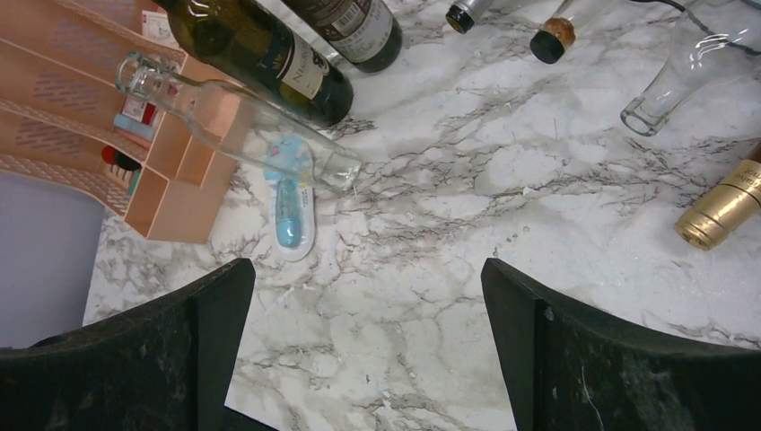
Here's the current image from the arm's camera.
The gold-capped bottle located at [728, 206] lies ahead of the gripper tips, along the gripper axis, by 9 cm.
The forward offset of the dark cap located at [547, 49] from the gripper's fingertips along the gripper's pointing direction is 23 cm.
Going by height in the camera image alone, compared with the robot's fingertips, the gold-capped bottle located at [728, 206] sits higher.
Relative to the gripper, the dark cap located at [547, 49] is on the right.
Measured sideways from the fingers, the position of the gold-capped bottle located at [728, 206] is 24 cm right.
